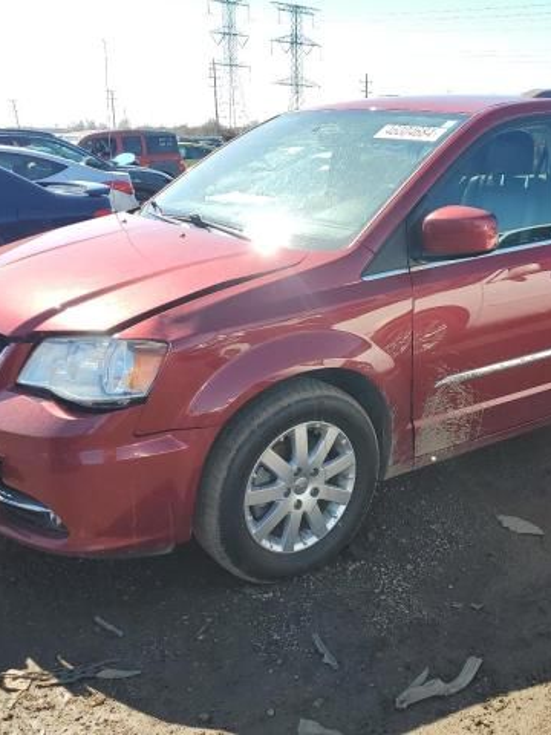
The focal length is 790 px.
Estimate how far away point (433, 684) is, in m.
2.502
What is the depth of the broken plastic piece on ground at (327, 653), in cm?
263.5
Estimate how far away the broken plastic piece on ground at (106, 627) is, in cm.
272.9
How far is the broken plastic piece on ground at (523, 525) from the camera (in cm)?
353.1
